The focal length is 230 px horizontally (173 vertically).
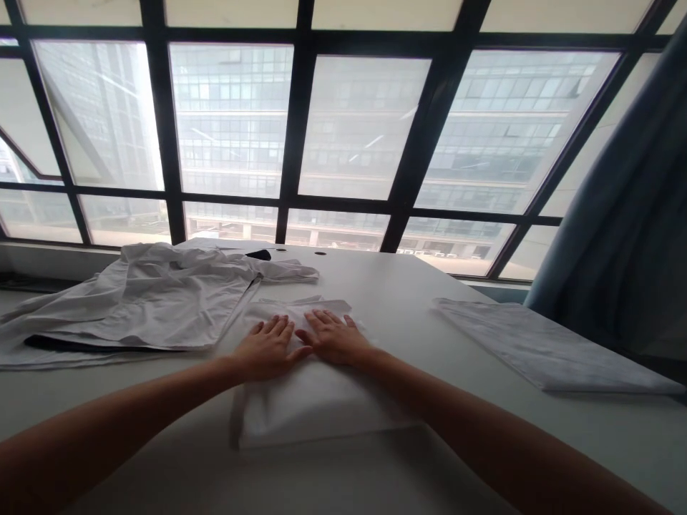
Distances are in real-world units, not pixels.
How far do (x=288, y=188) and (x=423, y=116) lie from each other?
0.96 m

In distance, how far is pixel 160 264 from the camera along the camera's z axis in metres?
0.60

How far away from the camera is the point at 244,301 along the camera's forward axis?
0.54 m

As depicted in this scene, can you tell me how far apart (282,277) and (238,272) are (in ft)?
0.47

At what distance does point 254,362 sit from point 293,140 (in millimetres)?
1612

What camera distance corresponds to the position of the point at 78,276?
1430 millimetres

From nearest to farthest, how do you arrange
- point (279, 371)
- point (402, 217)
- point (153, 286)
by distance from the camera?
point (279, 371) < point (153, 286) < point (402, 217)

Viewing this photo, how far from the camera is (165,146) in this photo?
48.72 inches

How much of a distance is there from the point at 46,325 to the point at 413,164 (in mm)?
1922

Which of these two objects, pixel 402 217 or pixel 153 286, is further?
pixel 402 217

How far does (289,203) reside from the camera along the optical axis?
1585 millimetres

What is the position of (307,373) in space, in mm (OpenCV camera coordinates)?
(-52, 222, 325)

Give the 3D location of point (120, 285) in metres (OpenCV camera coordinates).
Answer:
(-0.537, 0.092, 0.439)

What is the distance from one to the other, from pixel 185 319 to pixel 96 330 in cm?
15.4

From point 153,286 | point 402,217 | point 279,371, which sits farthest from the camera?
point 402,217

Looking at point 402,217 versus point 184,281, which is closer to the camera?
point 184,281

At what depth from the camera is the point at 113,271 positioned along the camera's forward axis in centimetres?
47.1

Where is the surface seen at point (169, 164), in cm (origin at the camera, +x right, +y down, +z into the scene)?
(-114.0, -83.5, 129.0)

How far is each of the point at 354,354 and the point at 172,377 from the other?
0.24 metres

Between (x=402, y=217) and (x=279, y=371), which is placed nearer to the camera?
(x=279, y=371)

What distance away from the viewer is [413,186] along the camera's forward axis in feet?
5.68

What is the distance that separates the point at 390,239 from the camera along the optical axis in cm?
191.0

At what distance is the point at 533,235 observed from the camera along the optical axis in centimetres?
394.9
